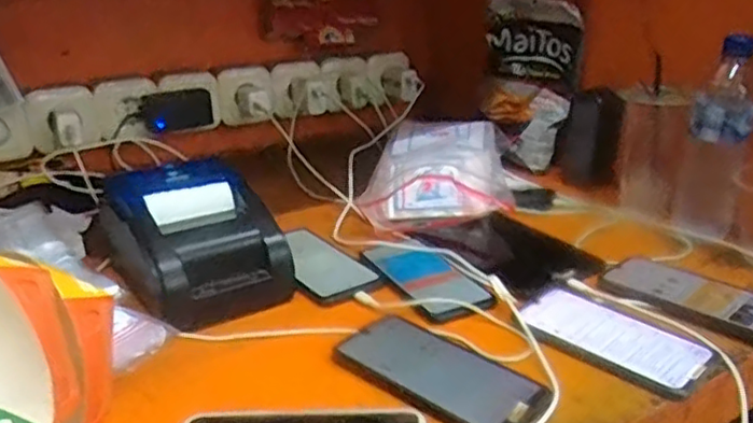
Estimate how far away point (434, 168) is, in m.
0.84
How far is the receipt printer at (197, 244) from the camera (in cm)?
66.0
